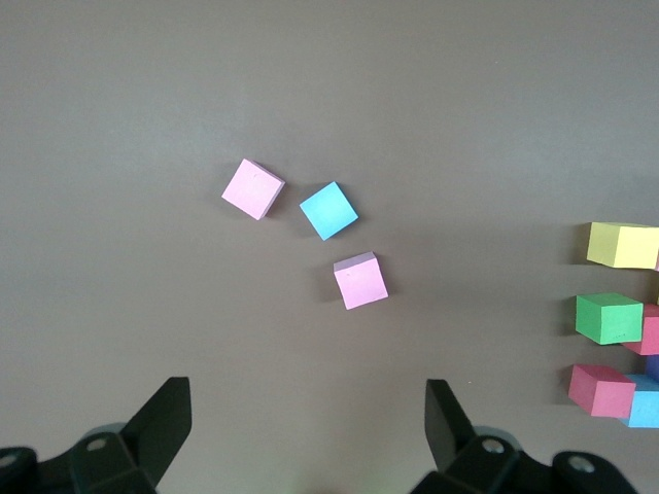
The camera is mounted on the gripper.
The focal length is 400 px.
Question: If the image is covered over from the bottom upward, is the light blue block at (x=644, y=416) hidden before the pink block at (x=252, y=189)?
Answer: yes

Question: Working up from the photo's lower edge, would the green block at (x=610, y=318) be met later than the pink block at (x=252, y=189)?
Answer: no

